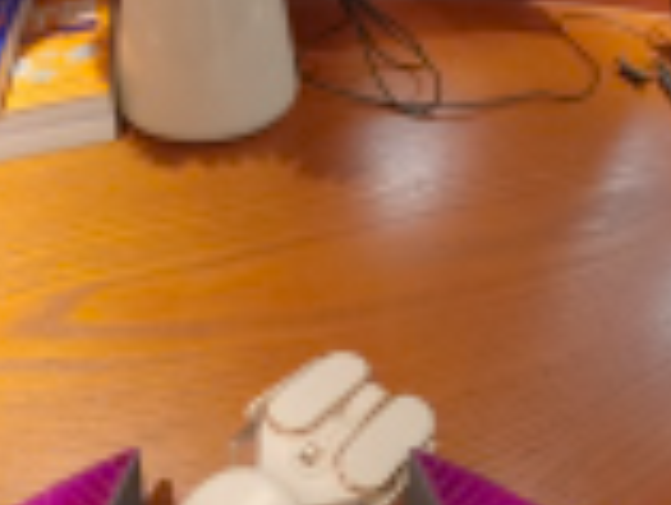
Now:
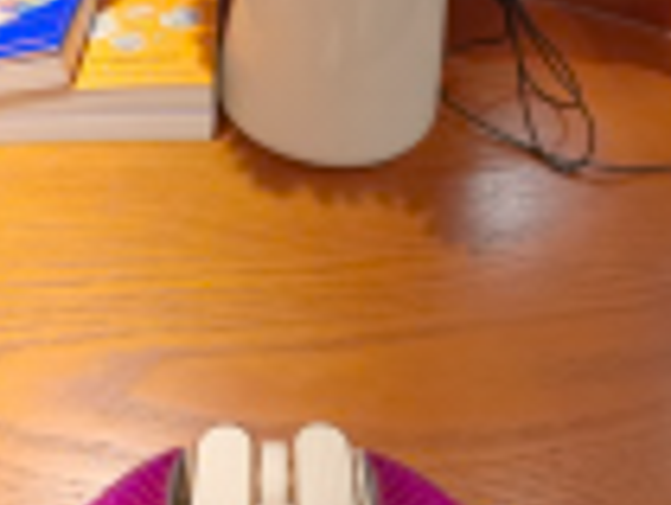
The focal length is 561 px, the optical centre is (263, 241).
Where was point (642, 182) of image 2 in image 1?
[498, 112]
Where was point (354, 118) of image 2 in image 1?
[223, 95]
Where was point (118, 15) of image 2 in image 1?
[33, 59]
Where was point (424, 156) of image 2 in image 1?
[294, 123]
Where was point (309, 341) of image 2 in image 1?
[207, 261]
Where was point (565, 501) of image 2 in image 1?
[459, 352]
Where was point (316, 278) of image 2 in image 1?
[208, 218]
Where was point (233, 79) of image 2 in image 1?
[126, 88]
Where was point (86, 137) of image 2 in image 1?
[17, 154]
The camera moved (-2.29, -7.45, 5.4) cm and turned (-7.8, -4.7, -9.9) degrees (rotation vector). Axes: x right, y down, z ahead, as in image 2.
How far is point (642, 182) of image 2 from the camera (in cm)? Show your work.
In image 1: (498, 112)
Lens distortion: too large to triangulate
Depth ~ 30.9 cm
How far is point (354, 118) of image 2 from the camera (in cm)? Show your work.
In image 1: (223, 95)
Lens distortion: small
With the camera's turn undone = (223, 95) rotated by (7.8, 4.7, 9.9) degrees = (302, 9)
Disparity in y = 9 - 118 = -109 px
Pixels from centre = 9 - 241 = -232 px
Depth = (focal length * move down - pixels from centre * move ahead) / disparity = (561 * (-7.45) - (-232) * 5.4) / (-109) = (-4179.45 - (-1252.8)) / (-109) = -2926.65 / (-109) = 26.9 cm
